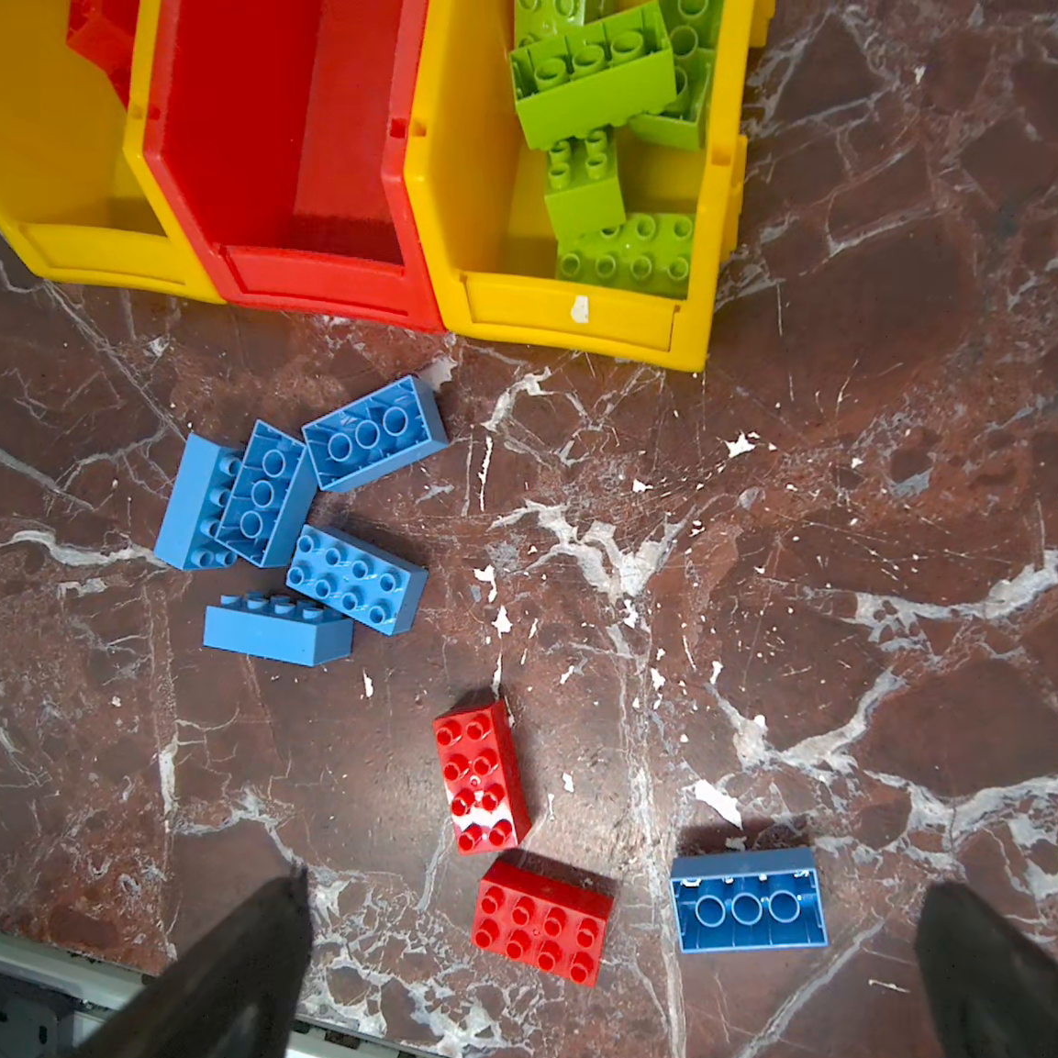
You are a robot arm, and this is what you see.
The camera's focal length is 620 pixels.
Does the blue brick @ (x=349, y=575) appear somewhere other than right of the photo's centre?
=> yes
If the blue lego @ (x=747, y=896) were mistakenly moved to exactly where the blue brick @ (x=349, y=575) is, would it shift to the left or right?
=> left
To turn away from the blue lego @ (x=747, y=896), should the wrist camera pan left or right?
=> left
Suppose you trimmed away the right half of the picture. Would most of the yellow bin @ (x=25, y=128) remain?
=> yes
